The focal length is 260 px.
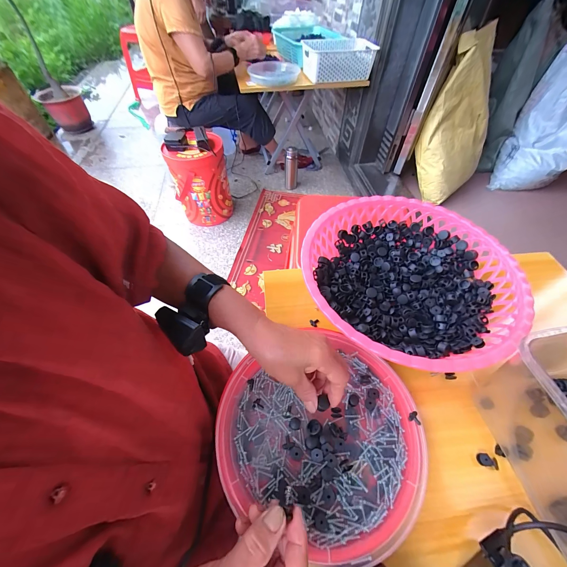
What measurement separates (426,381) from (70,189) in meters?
0.459

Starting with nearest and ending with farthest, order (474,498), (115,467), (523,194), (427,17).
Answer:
(115,467), (474,498), (427,17), (523,194)

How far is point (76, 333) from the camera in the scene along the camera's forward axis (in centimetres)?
17.8

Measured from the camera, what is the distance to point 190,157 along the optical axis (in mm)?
1039

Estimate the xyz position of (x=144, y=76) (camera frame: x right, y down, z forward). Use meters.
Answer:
(-1.052, -1.567, 1.934)

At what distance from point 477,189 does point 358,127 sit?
2.887 feet

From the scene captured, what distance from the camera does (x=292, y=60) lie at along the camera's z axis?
1.259 meters

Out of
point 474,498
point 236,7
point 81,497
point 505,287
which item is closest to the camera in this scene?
point 81,497

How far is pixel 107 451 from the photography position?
0.196 m

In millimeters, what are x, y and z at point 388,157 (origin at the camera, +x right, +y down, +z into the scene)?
(579, -700, 1414)

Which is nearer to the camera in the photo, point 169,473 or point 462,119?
point 169,473

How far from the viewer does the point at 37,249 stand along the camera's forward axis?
0.162m

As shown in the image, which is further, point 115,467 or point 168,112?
point 168,112

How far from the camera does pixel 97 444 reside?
18.8 cm

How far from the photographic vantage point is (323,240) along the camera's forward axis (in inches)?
17.14

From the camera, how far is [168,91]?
109.6cm

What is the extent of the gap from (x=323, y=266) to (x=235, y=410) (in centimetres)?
23.9

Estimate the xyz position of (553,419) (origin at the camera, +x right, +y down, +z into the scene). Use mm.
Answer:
(352, 178, 332)

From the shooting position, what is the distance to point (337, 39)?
1.165 metres

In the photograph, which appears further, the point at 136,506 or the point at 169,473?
the point at 169,473

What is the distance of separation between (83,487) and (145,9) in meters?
1.377

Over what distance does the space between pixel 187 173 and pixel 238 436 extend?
40.97 inches

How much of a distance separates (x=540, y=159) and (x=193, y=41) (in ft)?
5.870
